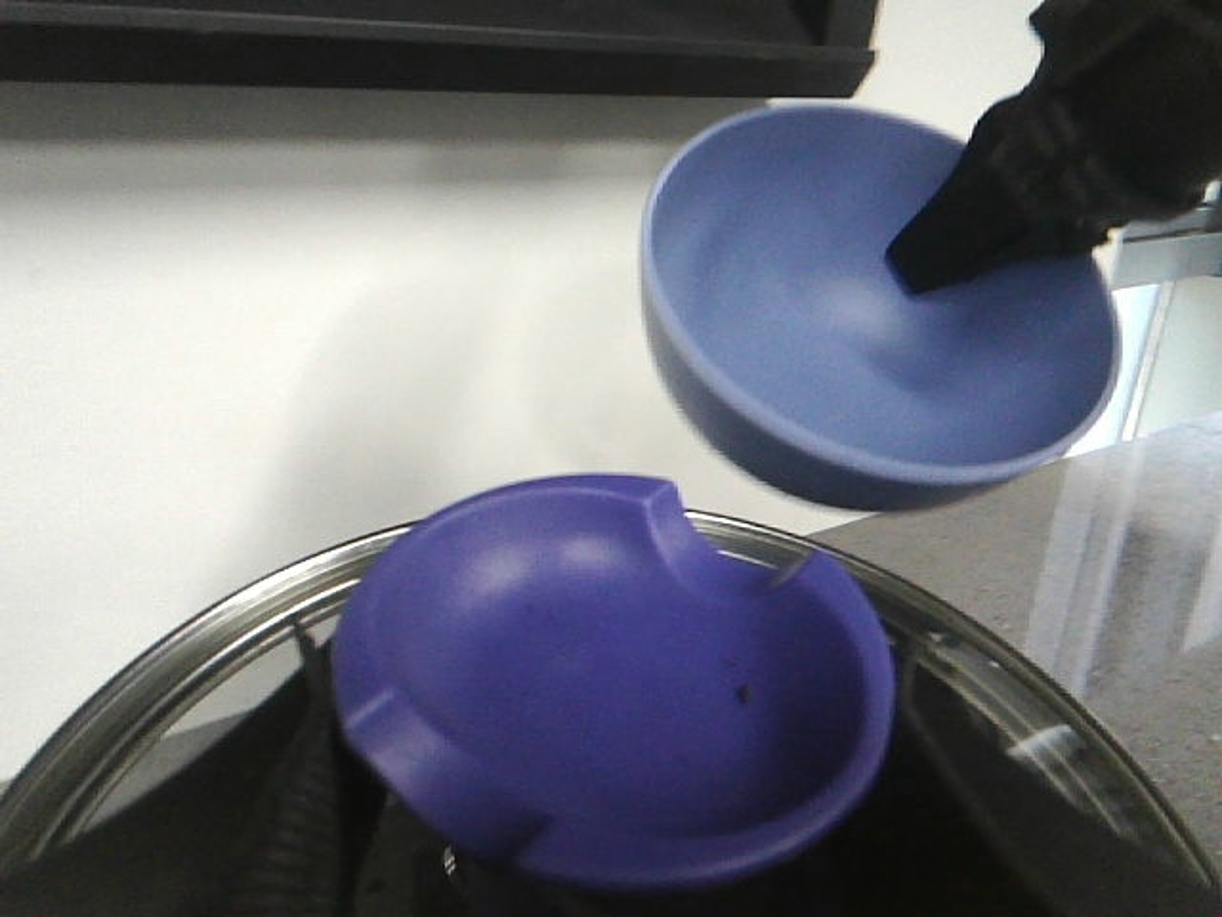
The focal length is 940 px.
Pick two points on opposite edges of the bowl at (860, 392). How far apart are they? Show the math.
Physical size ≈ 13.9 cm
Edges: (678, 154), (1033, 467)
Apparent size = √((1033 − 678)² + (467 − 154)²) = 473 px
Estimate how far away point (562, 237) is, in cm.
50.1
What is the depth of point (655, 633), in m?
0.118
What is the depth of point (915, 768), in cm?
10.1
